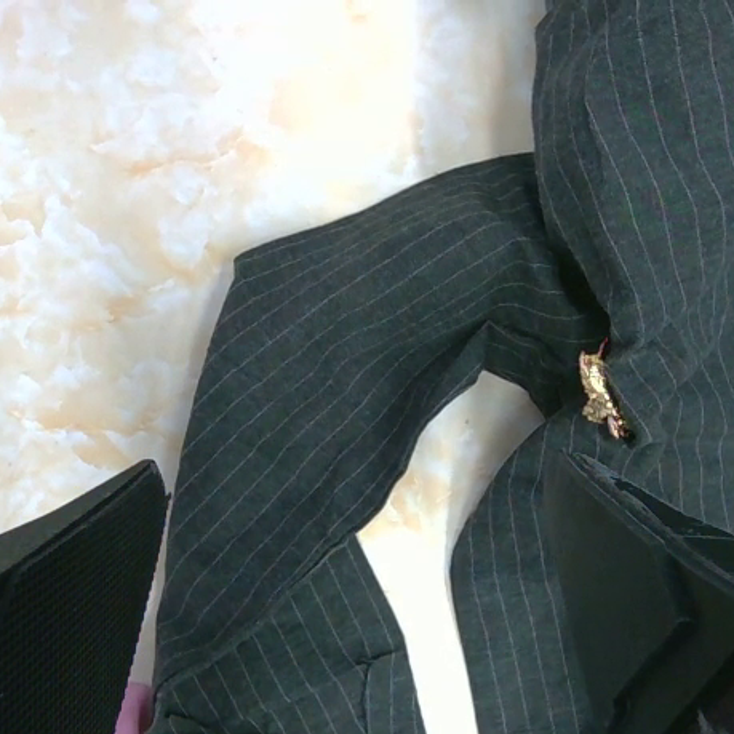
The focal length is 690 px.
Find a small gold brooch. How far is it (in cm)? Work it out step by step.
Pixel: (598, 395)
Opposite edges: (589, 353), (610, 433)
Apparent size = √((610 - 589)² + (433 - 353)²) = 83 px
Physical size ≈ 3.5 cm
Distance from the camera = focal length × physical size / apparent size = 690 × 3.5 / 83 = 29.1 cm
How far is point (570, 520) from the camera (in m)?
0.13
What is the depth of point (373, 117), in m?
0.36
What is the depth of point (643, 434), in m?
0.28
